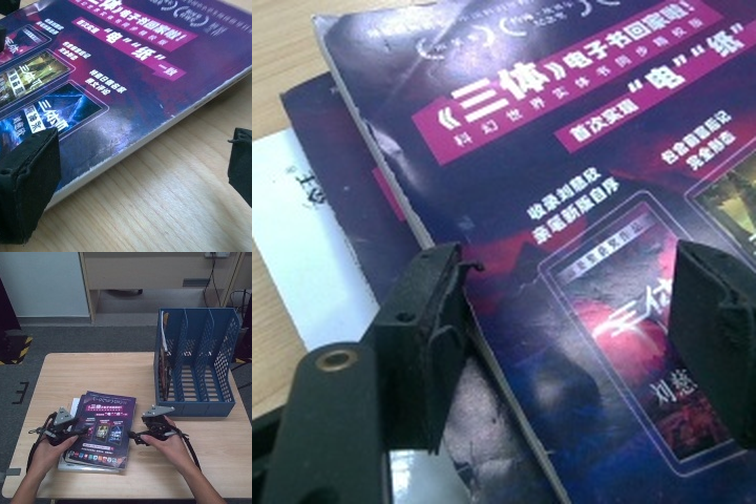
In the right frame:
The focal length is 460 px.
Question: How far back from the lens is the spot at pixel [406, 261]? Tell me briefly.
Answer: The spot at pixel [406, 261] sits 114 mm from the camera.

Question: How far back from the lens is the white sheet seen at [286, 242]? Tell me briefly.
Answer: The white sheet seen at [286, 242] sits 141 mm from the camera.

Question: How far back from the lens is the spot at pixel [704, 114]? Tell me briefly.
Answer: The spot at pixel [704, 114] sits 141 mm from the camera.

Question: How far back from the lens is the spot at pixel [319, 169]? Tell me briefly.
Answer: The spot at pixel [319, 169] sits 143 mm from the camera.

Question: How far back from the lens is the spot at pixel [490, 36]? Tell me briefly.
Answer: The spot at pixel [490, 36] sits 167 mm from the camera.

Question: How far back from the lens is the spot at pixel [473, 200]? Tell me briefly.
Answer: The spot at pixel [473, 200] sits 119 mm from the camera.

